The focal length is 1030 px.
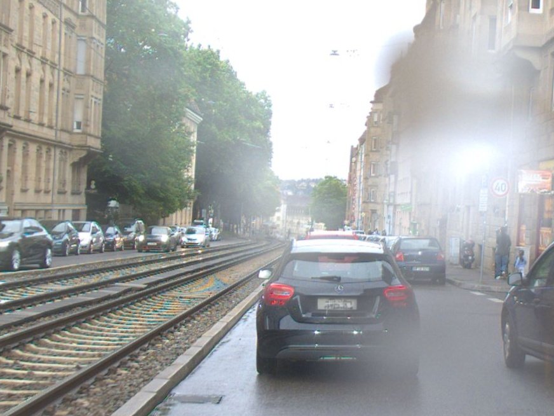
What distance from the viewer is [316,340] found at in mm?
10356

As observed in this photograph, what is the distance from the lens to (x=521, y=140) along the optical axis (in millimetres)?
36402

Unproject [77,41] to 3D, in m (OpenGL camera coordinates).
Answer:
(-12.52, 9.98, -66.12)

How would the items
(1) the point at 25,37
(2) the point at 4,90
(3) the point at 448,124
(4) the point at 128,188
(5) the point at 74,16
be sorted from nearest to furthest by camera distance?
(2) the point at 4,90
(1) the point at 25,37
(3) the point at 448,124
(5) the point at 74,16
(4) the point at 128,188

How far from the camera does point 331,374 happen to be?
10.5 m

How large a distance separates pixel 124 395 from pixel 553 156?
24527 millimetres

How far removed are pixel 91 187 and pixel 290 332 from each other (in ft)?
215

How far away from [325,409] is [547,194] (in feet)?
84.1

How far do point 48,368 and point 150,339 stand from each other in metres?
2.30

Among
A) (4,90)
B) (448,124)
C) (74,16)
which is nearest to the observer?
(4,90)

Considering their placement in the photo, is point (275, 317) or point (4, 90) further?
point (4, 90)

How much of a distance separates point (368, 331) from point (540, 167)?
24.3m

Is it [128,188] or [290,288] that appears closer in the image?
[290,288]

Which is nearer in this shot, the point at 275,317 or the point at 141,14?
the point at 275,317

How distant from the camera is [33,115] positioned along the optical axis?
57270mm

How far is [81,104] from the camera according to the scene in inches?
2608

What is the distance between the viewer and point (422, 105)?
72572mm

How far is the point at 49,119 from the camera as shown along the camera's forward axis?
2417 inches

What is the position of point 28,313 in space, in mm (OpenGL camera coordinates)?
(-3733, -1523, -15747)

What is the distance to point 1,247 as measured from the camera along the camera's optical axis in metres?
29.6

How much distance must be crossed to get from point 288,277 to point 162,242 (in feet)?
156

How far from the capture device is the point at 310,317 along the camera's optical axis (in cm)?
1034

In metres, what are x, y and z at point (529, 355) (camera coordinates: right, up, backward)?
(2.90, -1.62, -11.60)
